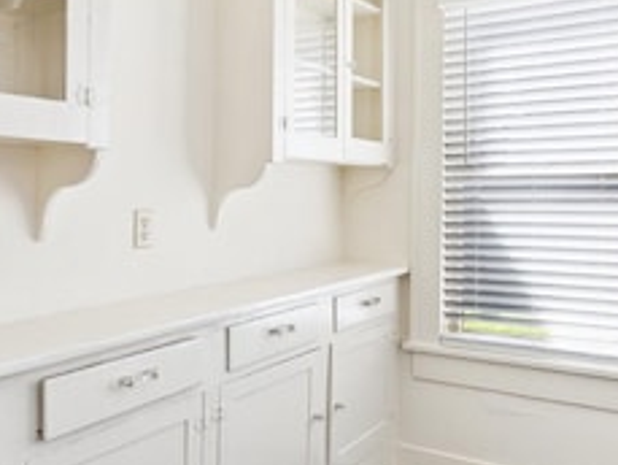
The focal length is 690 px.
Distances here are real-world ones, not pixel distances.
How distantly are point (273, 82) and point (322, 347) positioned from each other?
3.26ft

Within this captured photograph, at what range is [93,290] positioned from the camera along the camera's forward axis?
216 centimetres

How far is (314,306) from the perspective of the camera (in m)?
2.57

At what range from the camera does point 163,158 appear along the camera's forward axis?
2394mm

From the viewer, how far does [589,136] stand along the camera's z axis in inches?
108

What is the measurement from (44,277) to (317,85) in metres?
1.23

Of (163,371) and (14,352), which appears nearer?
(14,352)

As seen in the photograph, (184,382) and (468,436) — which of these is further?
(468,436)

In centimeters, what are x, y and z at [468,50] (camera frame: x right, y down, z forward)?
(71, -81, 301)

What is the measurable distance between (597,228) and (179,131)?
169 centimetres

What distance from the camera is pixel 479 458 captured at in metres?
3.07

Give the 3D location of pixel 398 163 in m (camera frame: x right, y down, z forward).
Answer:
(0.42, -0.33, 3.20)

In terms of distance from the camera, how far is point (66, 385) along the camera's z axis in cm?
164

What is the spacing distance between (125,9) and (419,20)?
1.43 meters

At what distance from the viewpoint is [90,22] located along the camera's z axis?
1782 mm

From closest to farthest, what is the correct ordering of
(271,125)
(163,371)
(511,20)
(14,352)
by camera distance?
(14,352) → (163,371) → (271,125) → (511,20)

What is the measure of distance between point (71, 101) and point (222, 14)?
3.20 feet

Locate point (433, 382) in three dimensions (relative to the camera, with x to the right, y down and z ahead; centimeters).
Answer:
(57, 67, 319)

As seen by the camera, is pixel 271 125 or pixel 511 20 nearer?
pixel 271 125

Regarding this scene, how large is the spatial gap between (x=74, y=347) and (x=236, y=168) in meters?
1.07

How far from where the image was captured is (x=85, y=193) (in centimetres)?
213

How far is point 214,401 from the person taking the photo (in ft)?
6.93

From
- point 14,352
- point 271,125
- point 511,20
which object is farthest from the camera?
point 511,20
